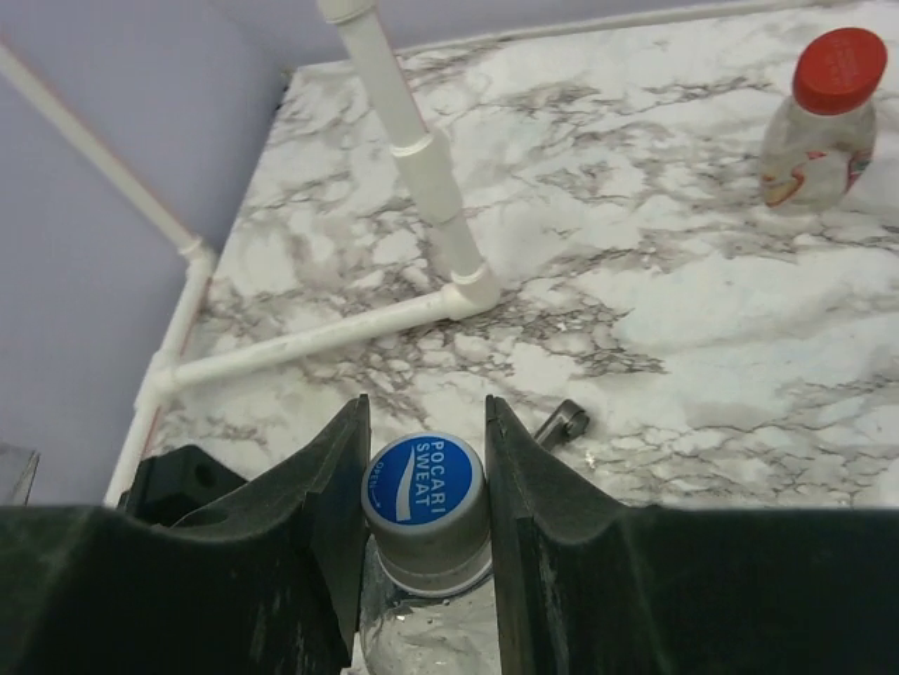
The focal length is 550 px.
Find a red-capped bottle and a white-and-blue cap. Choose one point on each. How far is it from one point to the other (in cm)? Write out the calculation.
Red-capped bottle: pixel (822, 132), depth ≈ 33.0 cm
White-and-blue cap: pixel (426, 506), depth ≈ 12.0 cm
Offset in the image plane ≈ 28.1 cm
Depth offset = 33.0 - 12.0 = 21.0 cm
Total distance = √(offset in the image plane² + depth offset²) = √(28.1² + 21.0²) = 35.1 cm
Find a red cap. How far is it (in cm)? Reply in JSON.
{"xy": [840, 69], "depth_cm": 28.0}
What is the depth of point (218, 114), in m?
0.712
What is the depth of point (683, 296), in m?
0.426
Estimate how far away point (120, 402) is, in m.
0.650
